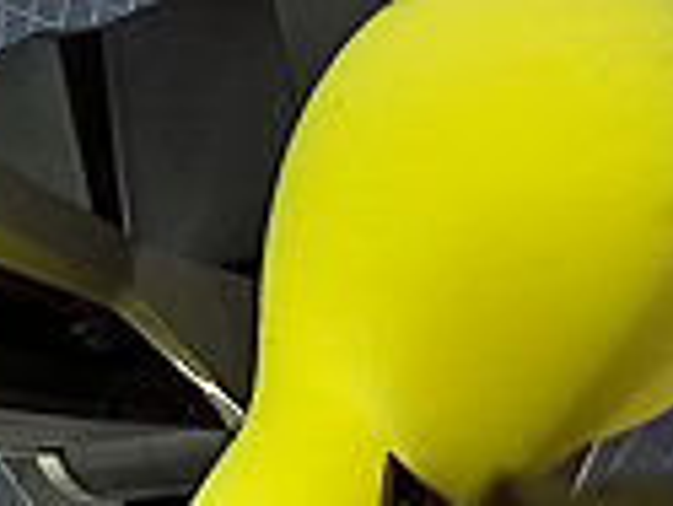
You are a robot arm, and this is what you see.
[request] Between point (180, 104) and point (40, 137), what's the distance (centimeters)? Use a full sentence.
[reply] Point (180, 104) and point (40, 137) are 11.9 centimetres apart.
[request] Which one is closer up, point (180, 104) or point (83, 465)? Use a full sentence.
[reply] Between point (180, 104) and point (83, 465), the lens is nearest to point (83, 465).
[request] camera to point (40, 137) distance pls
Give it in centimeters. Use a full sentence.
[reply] In this image, the depth of point (40, 137) is roughly 40.2 centimetres.
